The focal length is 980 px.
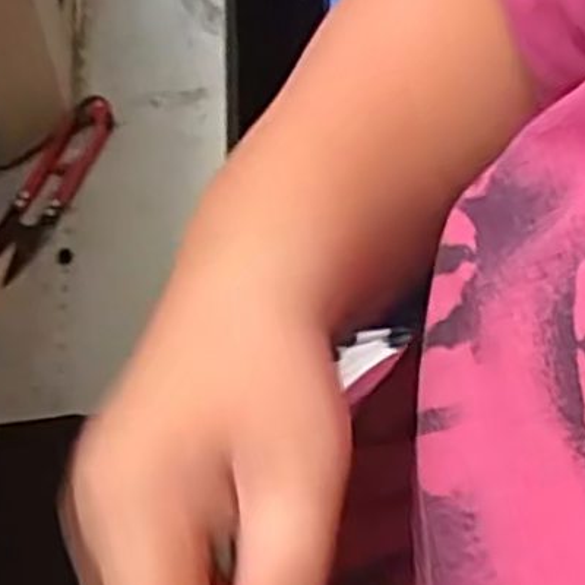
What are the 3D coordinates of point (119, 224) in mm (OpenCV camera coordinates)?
(-79, -30, 462)

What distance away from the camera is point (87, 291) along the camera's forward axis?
17.35 inches

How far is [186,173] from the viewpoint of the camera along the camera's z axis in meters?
0.48

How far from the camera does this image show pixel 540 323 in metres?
0.25

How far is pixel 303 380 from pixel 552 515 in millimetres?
69

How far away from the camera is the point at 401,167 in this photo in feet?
1.03

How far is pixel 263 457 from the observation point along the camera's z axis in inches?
9.20

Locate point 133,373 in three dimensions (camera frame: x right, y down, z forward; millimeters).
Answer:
(-39, 20, 245)

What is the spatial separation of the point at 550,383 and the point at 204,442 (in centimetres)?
8.6

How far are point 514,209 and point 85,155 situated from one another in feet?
0.85

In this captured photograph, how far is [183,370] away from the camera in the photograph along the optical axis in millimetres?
242

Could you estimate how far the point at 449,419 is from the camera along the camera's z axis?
0.854 ft

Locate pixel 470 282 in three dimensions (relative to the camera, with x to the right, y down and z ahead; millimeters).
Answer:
(49, -2, 269)

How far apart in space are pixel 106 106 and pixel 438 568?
320 mm

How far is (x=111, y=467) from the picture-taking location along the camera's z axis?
0.753 feet

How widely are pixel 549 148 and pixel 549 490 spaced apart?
9.7 cm

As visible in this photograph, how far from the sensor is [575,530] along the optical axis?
22.6cm
